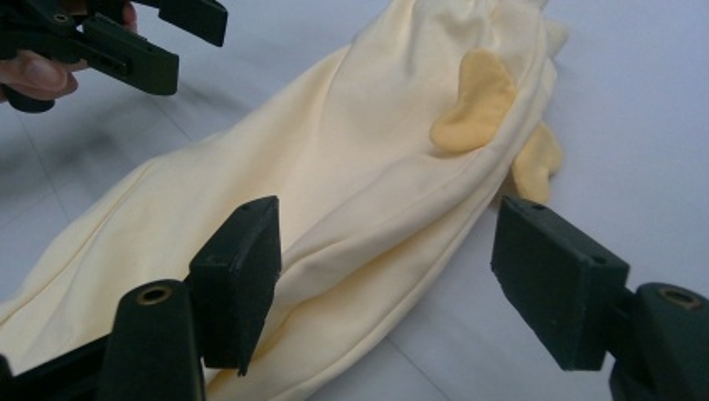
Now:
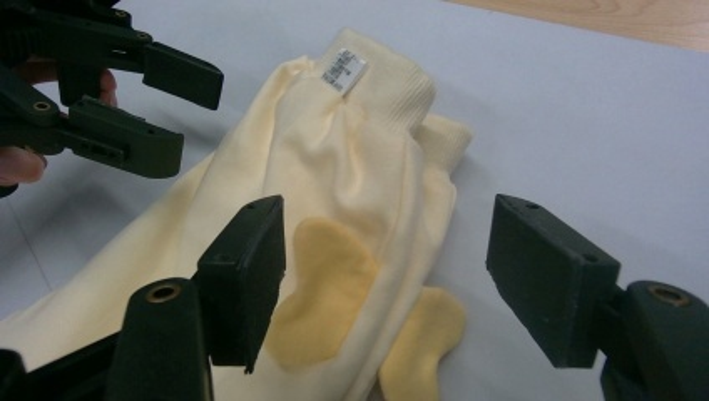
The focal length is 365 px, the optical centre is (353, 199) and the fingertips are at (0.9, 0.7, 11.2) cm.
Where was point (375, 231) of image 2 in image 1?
[514, 68]
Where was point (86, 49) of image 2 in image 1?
out of view
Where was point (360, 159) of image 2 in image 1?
[500, 28]
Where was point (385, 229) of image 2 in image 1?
[522, 68]
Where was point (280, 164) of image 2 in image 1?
[428, 35]
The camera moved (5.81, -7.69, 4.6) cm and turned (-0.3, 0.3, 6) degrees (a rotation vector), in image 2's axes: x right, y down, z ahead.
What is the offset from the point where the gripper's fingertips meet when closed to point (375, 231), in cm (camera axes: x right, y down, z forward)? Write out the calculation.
Same point in image 1: (514, 68)
Lens distortion: small
With the camera's turn undone = (514, 68) rotated by (0.3, -0.3, -6) degrees = (497, 50)
Shift in y = 50 - 231 = -181 px
Pixels from centre = 50 - 199 = -149 px
Depth = (focal length * move down - pixels from centre * move ahead) / shift = (365 * (-7.69) - (-149) * 4.6) / (-181) = (-2806.85 - (-685.4)) / (-181) = -2121.45 / (-181) = 11.7 cm
Right of the camera = (x - centre x) * depth / focal length = (375 - 353) * 11.7 / 365 = 0.7 cm
Down from the camera = (y - centre y) * depth / focal length = (231 - 199) * 11.7 / 365 = 1.0 cm
Offset = (right, down, depth) - fingertips = (0.7, 1.0, 11.7) - (0.9, 0.7, 11.2) = (-0.2, 0.3, 0.5) cm
If I closed now, would that point be between the fingertips? yes
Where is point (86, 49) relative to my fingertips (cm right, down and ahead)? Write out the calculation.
Same point in image 1: out of view, so can't triangulate
Depth by eye ≈ 18.2 cm
Right of the camera ≈ -13.5 cm
Down from the camera ≈ -7.6 cm
Offset = (right, down, depth) - fingertips = (-13.5, -7.6, 18.2) - (0.9, 0.7, 11.2) = (-14.4, -8.3, 7.0) cm
If I closed now, would that point be between the fingertips? no
